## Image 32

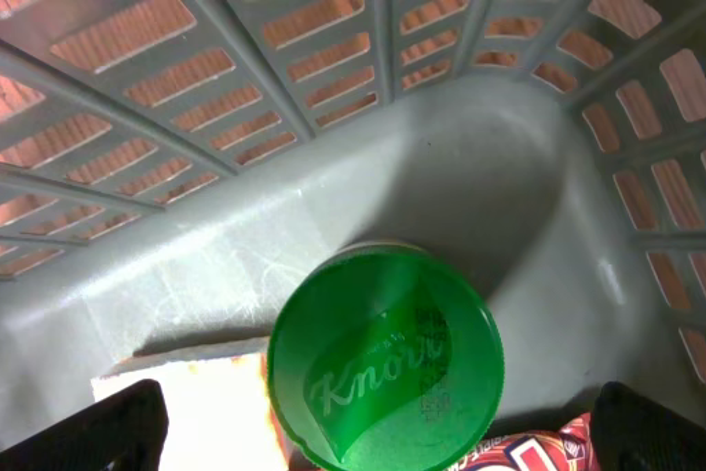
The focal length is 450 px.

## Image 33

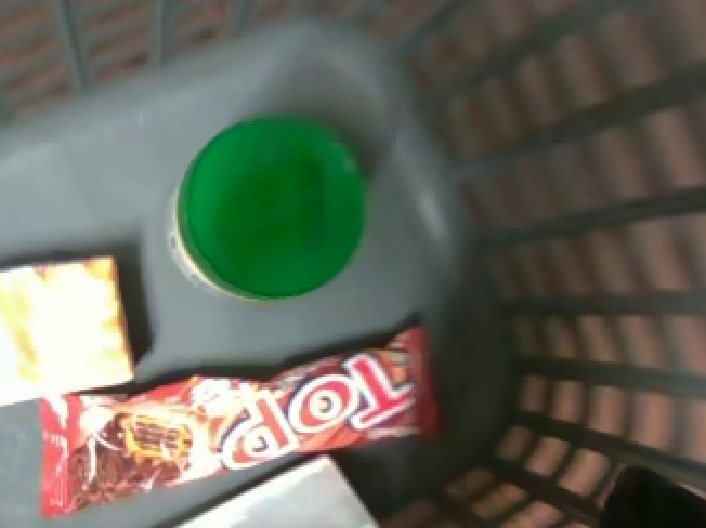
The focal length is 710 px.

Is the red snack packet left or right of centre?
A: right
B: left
B: left
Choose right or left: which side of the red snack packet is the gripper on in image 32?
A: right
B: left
B: left
